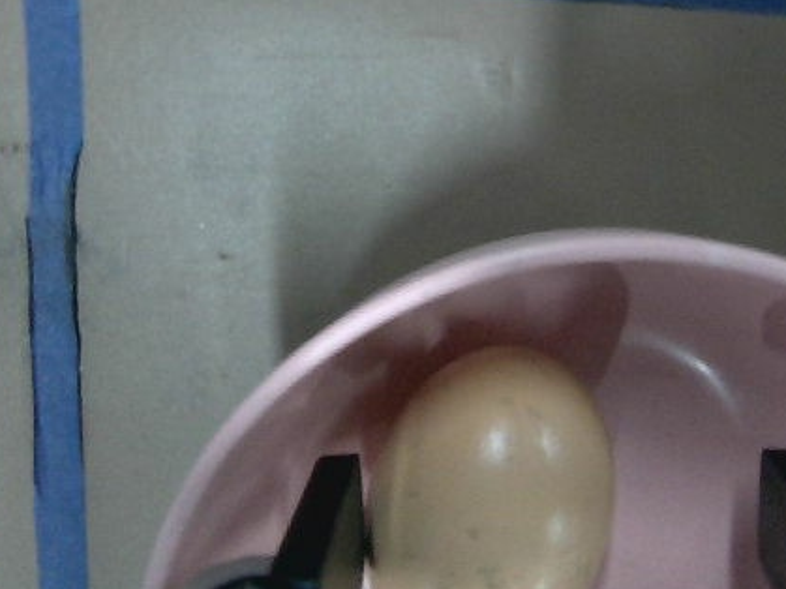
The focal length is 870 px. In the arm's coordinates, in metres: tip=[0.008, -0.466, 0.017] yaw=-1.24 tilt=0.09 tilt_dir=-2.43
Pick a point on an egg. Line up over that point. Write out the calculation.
Egg: pixel (494, 468)
Going straight down, the gripper lands at: (556, 490)
Error right in the image ≈ -0.012 m
Error up in the image ≈ 0.015 m
Image right, in the arm's axes = (cos(yaw), sin(yaw)) = (cos(-1.24), sin(-1.24)) = (0.325, -0.946)
Image up, in the arm's axes = (-sin(yaw), cos(yaw)) = (0.946, 0.325)
Move = error right * image right + error up * image up = -0.012 * (0.325, -0.946) + 0.015 * (0.946, 0.325) = (0.010, 0.016) m
Goal = tip + move = (0.008, -0.466) + (0.010, 0.016) = (0.018, -0.450) m
Length of the move = sqrt(0.010^2 + 0.016^2) = 0.019 m
Already lined up (within 0.02 m)? 0.019 < 0.02, so yes
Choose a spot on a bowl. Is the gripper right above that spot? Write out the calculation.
Bowl: pixel (719, 353)
Going straight down, the gripper lands at: (556, 490)
Error right in the image ≈ 0.032 m
Error up in the image ≈ 0.024 m
Image right, in the arm's axes = (cos(yaw), sin(yaw)) = (cos(-1.24), sin(-1.24)) = (0.325, -0.946)
Image up, in the arm's axes = (-sin(yaw), cos(yaw)) = (0.946, 0.325)
Move = error right * image right + error up * image up = 0.032 * (0.325, -0.946) + 0.024 * (0.946, 0.325) = (0.033, -0.022) m
Goal = tip + move = (0.008, -0.466) + (0.033, -0.022) = (0.041, -0.488) m
Length of the move = sqrt(0.033^2 + (-0.022)^2) = 0.040 m
Lined up (within 0.02 m)? 0.040 >= 0.02, so no
